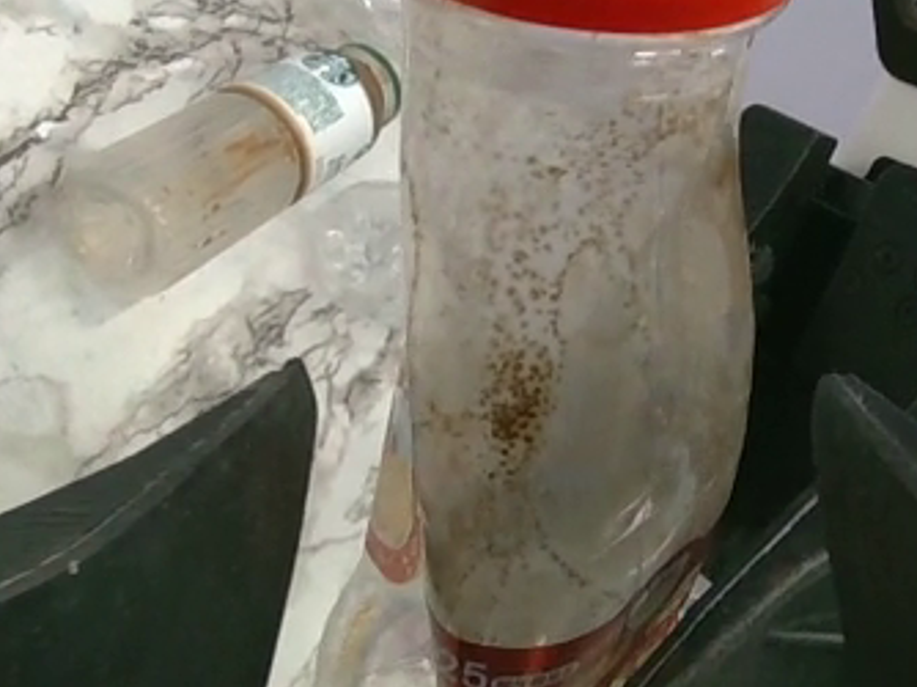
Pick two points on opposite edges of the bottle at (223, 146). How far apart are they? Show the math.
Real size ≈ 5.1 cm
Endpoints: (202, 100), (261, 224)
Size in pixels = √((261 − 202)² + (224 − 100)²) = 137 px
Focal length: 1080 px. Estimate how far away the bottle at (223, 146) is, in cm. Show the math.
Depth = focal length × real size / size in pixels = 1080 × 5.1 / 137 = 40.2 cm
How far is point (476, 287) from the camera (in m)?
0.127
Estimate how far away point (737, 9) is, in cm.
11.7
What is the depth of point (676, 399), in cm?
14.1
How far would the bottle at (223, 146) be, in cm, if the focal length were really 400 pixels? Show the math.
Depth = focal length × real size / size in pixels = 400 × 5.1 / 137 = 14.9 cm
